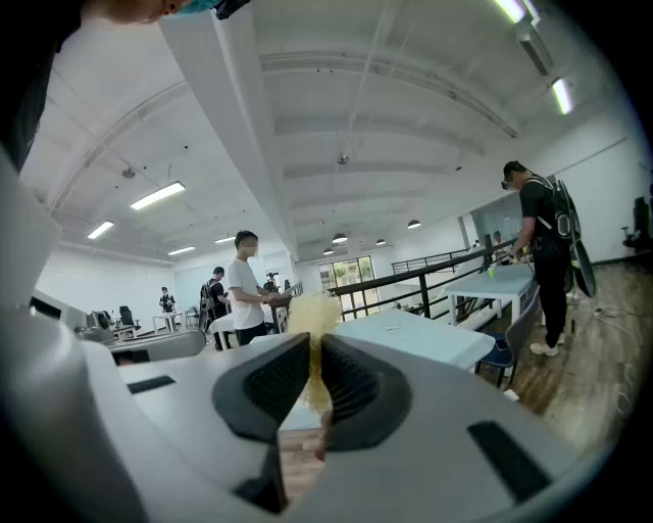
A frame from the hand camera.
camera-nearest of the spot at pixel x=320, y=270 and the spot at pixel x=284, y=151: The spot at pixel x=284, y=151.
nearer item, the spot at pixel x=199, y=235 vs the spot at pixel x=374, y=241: The spot at pixel x=199, y=235.
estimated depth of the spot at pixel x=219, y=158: 2.30 meters.
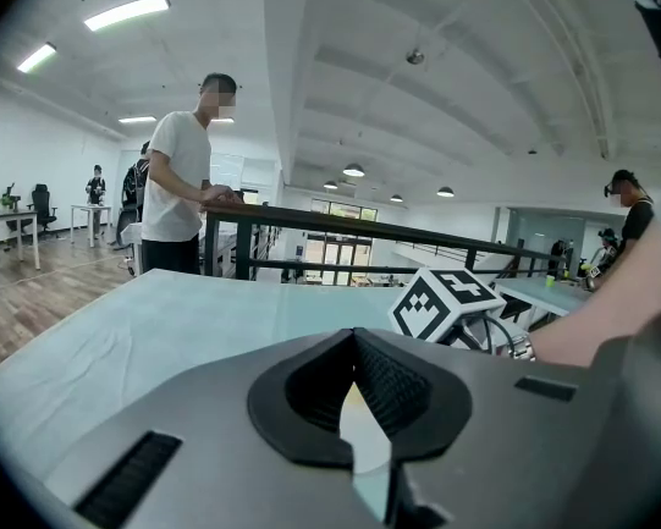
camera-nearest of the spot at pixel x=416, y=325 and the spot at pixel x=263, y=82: The spot at pixel x=416, y=325.
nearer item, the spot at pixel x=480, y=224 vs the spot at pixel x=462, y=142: The spot at pixel x=462, y=142.
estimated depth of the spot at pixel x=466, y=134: 2.97 meters.
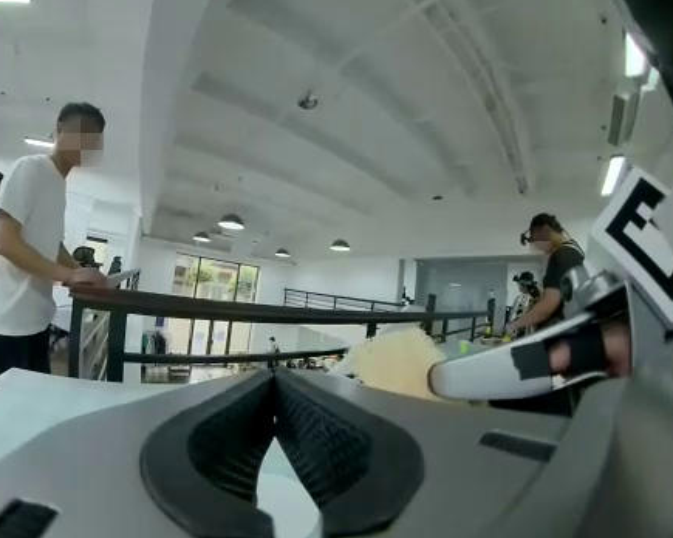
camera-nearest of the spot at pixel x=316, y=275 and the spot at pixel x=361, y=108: The spot at pixel x=361, y=108.
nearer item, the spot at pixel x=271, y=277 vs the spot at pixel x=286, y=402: The spot at pixel x=286, y=402.
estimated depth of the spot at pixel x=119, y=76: 1.61 meters.
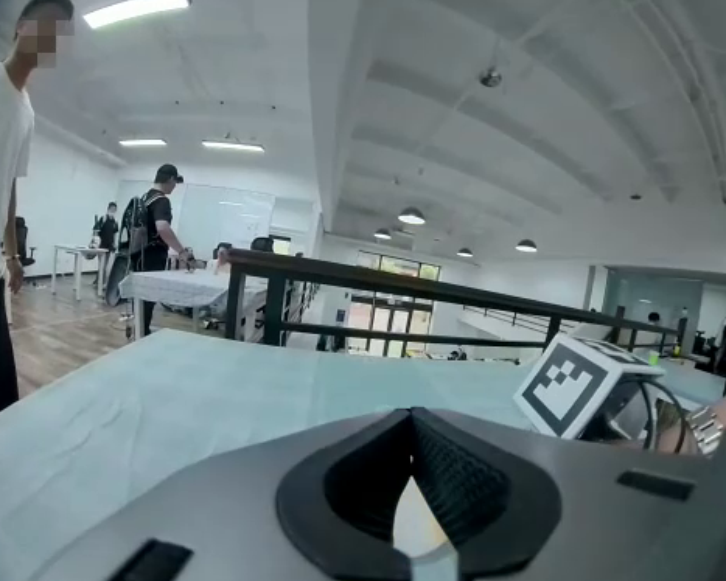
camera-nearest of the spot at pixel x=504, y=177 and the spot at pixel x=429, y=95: The spot at pixel x=429, y=95.
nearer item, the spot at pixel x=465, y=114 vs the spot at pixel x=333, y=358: The spot at pixel x=333, y=358.
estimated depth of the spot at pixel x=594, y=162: 2.50 meters.
